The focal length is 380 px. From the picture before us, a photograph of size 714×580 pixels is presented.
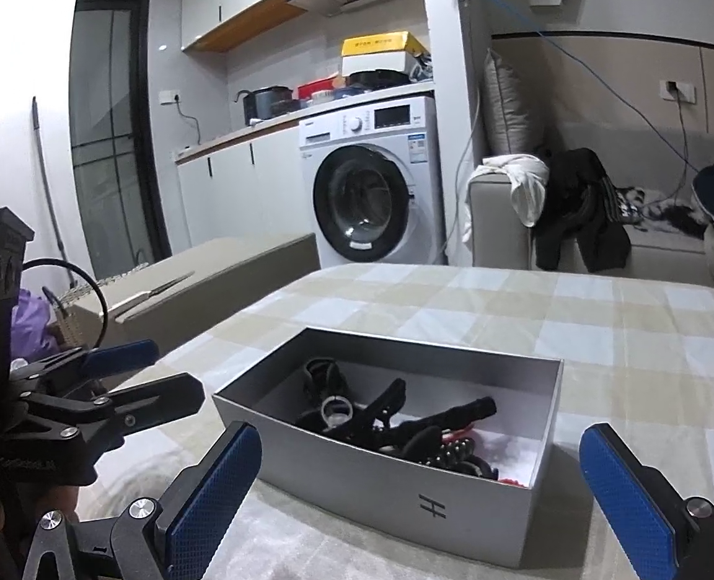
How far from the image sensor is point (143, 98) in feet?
6.414

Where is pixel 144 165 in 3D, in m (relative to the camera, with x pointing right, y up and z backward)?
(-1.386, 0.799, -2.087)

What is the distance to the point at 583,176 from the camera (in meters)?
1.097

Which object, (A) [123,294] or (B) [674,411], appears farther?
(A) [123,294]

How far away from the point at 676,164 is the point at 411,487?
162.4cm

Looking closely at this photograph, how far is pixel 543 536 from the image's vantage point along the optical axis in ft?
0.479

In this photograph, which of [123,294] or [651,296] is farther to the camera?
[123,294]

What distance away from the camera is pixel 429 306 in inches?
17.59

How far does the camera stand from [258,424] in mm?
193

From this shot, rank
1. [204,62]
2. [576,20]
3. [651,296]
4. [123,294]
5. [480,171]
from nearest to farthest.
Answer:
[651,296] → [123,294] → [480,171] → [576,20] → [204,62]

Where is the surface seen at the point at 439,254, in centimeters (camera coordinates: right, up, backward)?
(31.9, 14.0, -145.8)

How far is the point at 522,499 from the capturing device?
11.6 centimetres

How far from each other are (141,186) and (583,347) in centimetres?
254.5

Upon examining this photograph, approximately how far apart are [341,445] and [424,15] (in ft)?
6.946

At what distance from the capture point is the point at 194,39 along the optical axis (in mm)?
1971

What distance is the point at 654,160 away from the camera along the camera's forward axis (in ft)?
3.675

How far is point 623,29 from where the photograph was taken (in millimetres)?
1117

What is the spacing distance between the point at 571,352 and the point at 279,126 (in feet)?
5.745

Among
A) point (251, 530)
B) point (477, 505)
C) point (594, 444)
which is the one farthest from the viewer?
point (251, 530)

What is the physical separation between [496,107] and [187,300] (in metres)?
1.229

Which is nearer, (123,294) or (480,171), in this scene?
(123,294)

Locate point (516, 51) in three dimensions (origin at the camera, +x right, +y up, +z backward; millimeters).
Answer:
(693, 1155, -1436)

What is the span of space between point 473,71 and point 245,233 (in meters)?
1.453
